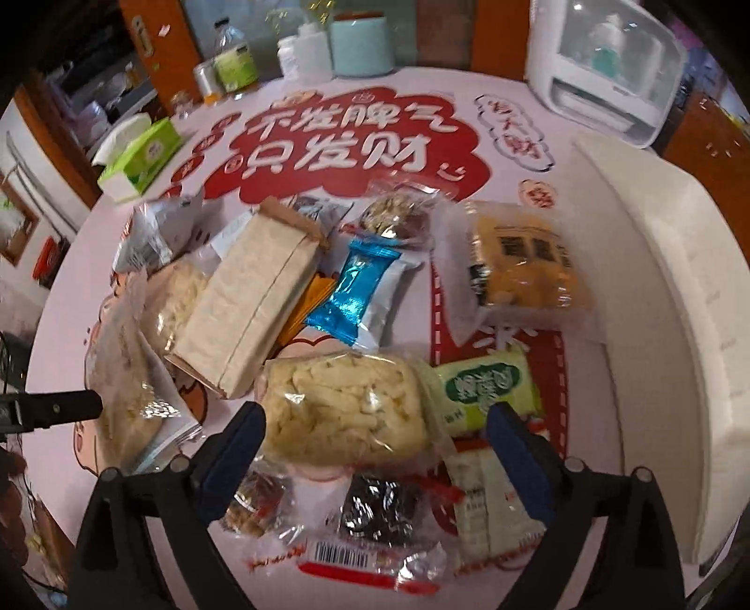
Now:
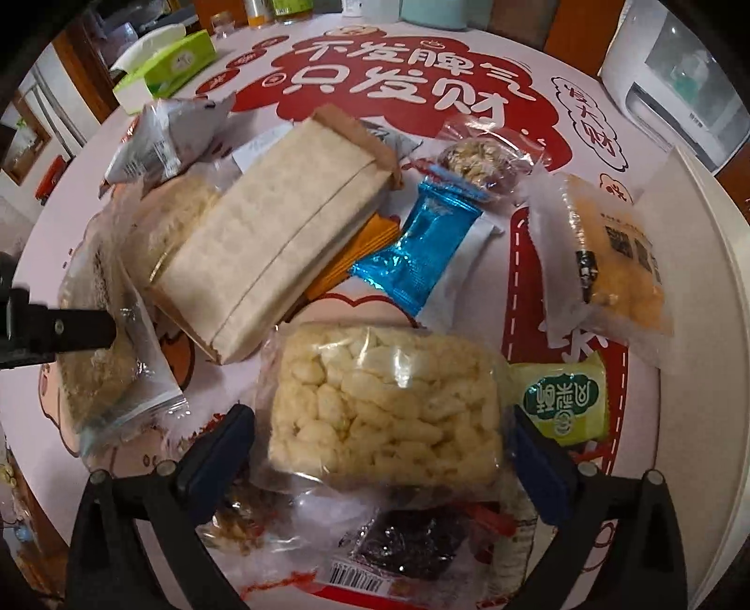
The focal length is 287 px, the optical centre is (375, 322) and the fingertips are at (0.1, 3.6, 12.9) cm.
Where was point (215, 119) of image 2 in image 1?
[192, 213]
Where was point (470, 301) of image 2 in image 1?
[395, 327]
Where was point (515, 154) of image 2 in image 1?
[425, 195]
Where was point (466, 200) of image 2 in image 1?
[387, 247]
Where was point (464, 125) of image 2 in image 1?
[385, 180]
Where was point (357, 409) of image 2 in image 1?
[317, 410]
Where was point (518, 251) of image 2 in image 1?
[439, 276]
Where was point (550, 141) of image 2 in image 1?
[469, 167]
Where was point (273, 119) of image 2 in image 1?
[237, 205]
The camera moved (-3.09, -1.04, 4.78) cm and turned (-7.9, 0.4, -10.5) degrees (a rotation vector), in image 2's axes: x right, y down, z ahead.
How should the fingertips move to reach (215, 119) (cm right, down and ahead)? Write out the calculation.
In image 1: (192, 213)
Lens distortion: too large to triangulate
Estimated depth ≈ 15.0 cm
Right of the camera ≈ -12.1 cm
Down from the camera ≈ -15.4 cm
Offset = (right, down, depth) - fingertips = (-12.1, -15.4, 15.0) - (0.1, 3.6, 12.9) = (-12.2, -19.0, 2.1) cm
Would the fingertips close on that exact spot? no
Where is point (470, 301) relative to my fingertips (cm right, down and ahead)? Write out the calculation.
In image 1: (395, 327)
Lens distortion: small
Corrected for the turn = (395, 327) rotated by (7.9, -0.4, 10.5) degrees = (395, 291)
Parallax in x = 395 - 470 = -75 px
Pixels from centre = 395 - 375 = 20 px
Depth = (focal length * move right - pixels from centre * move ahead) / parallax = (287 * (-3.09) - 20 * 4.78) / (-75) = (-886.83 - 95.6) / (-75) = -982.43 / (-75) = 13.1 cm
Right of the camera ≈ 4.5 cm
Down from the camera ≈ -1.0 cm
Offset = (right, down, depth) - fingertips = (4.5, -1.0, 13.1) - (0.1, 3.6, 12.9) = (4.4, -4.6, 0.2) cm
Would the fingertips close on that exact spot? no
